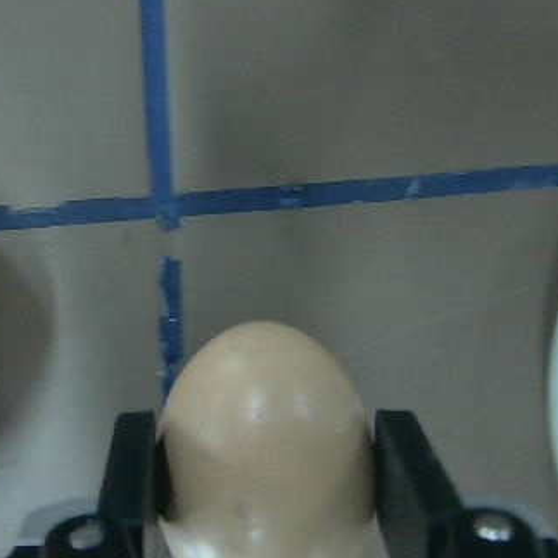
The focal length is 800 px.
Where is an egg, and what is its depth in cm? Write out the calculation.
Location: (268, 448)
Edge pixels: (166, 454), (372, 454)
Span in the image = 372 - 166 = 206 px
Actual span: about 3.9 cm
Depth = focal length * actual span / span in the image = 800 * 3.9 / 206 = 15.1 cm
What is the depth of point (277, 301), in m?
0.34
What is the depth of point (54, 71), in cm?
32.2
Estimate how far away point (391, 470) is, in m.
0.14
